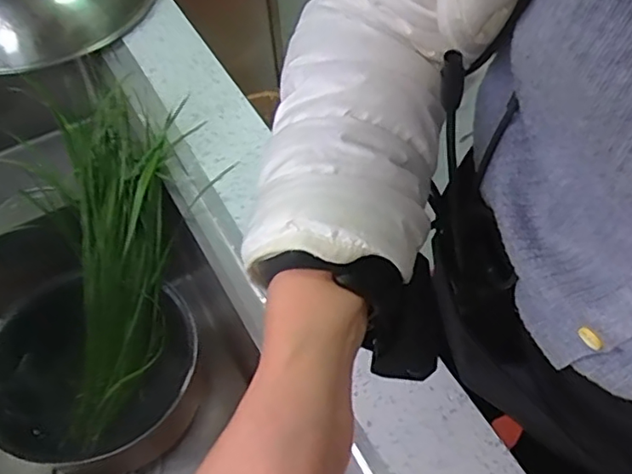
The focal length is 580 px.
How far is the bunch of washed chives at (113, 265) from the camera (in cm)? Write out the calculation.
Edge pixels: (102, 93), (111, 423)
Physical size ≈ 34.6 cm
Size in pixels = √((111 − 102)² + (423 − 93)²) = 330 px
Depth = focal length × physical size / size in pixels = 580 × 34.6 / 330 = 60.8 cm
